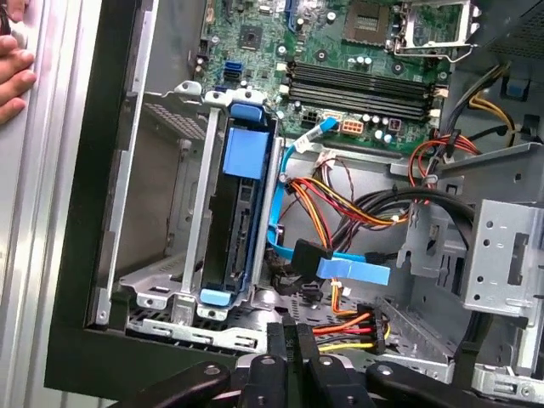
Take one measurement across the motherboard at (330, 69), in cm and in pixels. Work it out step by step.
Physical size: about 24.3 cm
Opposite edges: (198, 55), (447, 82)
Size in the image = sqrt((447 - 198)^2 + (82 - 55)^2) = 250 px
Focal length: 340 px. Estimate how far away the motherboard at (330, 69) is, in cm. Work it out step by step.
Depth = focal length * physical size / size in the image = 340 * 24.3 / 250 = 33.0 cm
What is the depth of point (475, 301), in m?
0.182
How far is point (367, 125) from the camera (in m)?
0.326
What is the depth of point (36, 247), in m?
0.354
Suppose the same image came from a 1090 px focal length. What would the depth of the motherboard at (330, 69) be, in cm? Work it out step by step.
Depth = focal length * physical size / size in the image = 1090 * 24.3 / 250 = 105.9 cm
